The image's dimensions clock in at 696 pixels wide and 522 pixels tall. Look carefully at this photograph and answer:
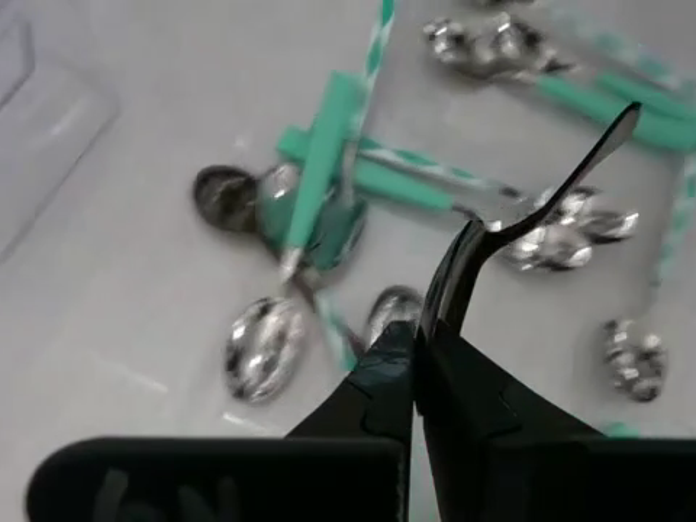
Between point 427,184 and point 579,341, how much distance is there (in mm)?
127

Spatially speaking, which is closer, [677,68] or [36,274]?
[36,274]

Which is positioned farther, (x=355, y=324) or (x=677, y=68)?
(x=677, y=68)

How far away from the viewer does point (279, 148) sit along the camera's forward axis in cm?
27.9

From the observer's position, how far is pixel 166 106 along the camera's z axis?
0.30m

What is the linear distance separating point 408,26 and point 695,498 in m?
0.35

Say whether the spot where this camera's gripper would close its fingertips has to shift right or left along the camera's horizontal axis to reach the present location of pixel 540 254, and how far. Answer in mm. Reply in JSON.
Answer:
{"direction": "right", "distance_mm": 97}

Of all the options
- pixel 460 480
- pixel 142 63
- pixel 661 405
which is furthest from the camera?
pixel 142 63

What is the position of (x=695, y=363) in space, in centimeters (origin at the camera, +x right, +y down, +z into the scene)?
(19.8, 5.8, 25.9)

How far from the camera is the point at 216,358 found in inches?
9.77

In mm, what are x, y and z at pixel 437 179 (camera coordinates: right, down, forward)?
(55, -51, 291)

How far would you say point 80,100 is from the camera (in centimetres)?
29.6

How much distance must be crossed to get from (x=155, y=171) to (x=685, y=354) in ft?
1.07

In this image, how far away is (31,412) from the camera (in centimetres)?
23.5

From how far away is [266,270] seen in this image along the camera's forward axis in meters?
0.26

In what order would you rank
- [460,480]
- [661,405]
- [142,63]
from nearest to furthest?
[460,480] < [661,405] < [142,63]

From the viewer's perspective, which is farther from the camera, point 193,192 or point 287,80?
point 287,80

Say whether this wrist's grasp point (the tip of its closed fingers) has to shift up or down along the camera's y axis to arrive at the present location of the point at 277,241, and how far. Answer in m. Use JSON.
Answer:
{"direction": "up", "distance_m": 0.031}

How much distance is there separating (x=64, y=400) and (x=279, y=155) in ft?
0.58

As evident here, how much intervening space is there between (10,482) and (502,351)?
9.96 inches

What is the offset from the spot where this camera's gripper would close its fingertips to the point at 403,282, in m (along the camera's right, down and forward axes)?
(0.018, -0.008, 0.159)

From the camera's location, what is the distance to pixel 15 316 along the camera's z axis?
25.0 centimetres

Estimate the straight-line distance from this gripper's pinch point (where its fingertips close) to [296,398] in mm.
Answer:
149

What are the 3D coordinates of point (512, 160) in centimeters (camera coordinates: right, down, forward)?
(10.6, -6.5, 29.9)

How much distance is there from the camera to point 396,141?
299mm

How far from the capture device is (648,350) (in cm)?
24.5

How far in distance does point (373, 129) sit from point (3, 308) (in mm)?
231
